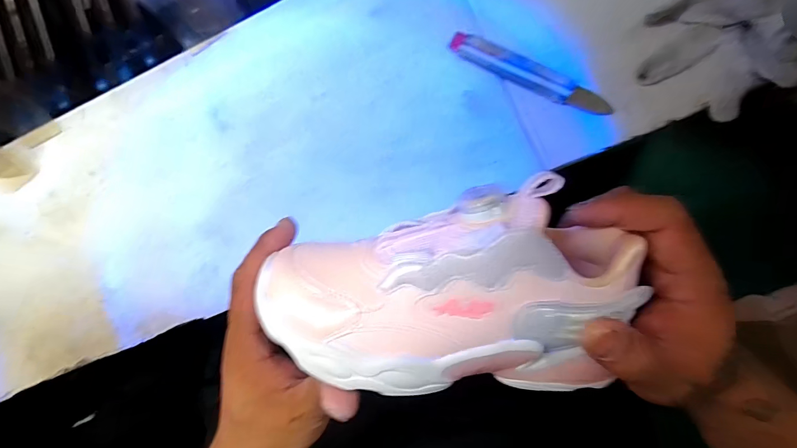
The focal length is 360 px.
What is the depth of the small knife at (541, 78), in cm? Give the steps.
Edge pixels: (451, 38), (613, 113)
Actual size across the line of sight: about 17.3 cm
Apparent size = sqrt((613 - 451)^2 + (113 - 38)^2) = 179 px
Distance from the camera = focal length * actual size / apparent size = 360 * 17.3 / 179 = 34.8 cm
